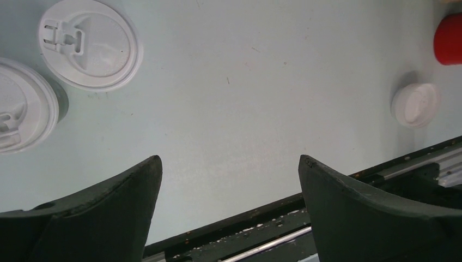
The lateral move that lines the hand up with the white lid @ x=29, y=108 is 186 millimetres left.
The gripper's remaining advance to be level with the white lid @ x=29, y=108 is 72 millimetres.
